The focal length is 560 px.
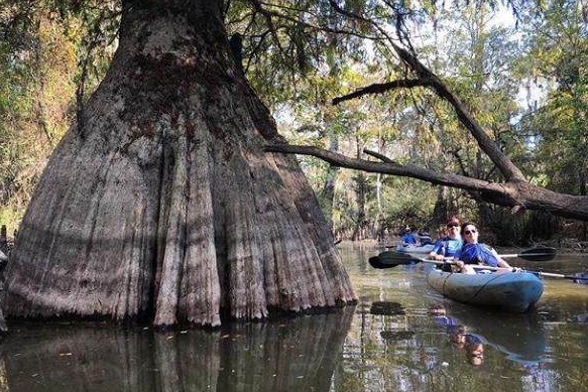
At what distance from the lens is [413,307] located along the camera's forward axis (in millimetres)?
8122

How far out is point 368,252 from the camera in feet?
72.6

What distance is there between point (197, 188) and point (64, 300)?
1.97m

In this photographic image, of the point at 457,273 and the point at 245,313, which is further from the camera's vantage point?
the point at 457,273

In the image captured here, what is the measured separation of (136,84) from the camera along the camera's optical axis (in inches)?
299

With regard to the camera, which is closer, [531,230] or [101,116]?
[101,116]

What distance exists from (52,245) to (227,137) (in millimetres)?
2522

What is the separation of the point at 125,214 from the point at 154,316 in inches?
50.3

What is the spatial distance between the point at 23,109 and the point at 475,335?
11356mm

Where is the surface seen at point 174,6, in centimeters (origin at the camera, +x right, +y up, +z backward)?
(-175, 279, -827)

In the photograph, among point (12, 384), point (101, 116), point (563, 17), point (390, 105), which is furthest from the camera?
point (563, 17)

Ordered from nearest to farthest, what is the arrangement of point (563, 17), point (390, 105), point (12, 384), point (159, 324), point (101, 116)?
point (12, 384), point (159, 324), point (101, 116), point (390, 105), point (563, 17)

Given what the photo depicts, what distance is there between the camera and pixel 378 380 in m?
4.26

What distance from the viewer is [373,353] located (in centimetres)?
519

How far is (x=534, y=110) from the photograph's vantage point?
2716 cm

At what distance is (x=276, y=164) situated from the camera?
7836mm

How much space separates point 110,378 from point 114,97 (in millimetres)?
4222

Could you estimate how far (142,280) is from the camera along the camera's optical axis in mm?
6448

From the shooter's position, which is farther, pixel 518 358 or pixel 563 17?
pixel 563 17

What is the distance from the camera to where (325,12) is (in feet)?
30.7

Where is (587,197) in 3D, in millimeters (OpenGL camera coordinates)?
(2427, -8, -4634)

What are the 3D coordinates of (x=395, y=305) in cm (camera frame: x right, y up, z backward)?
(150, -162, -826)

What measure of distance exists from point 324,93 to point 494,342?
7.88 metres
